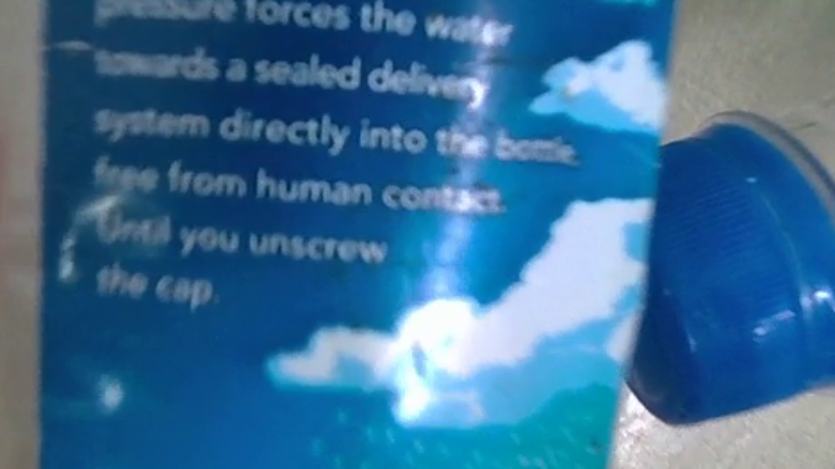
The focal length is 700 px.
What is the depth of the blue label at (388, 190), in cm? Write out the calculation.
Physical size ≈ 3.7 cm
Opposite edges: (43, 188), (651, 192)
Apparent size = √((651 - 43)² + (192 - 188)²) = 608 px
Depth = focal length × physical size / apparent size = 700 × 3.7 / 608 = 4.3 cm
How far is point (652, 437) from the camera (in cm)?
10.8
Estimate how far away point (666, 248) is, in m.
0.067
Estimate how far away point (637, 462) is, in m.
0.108
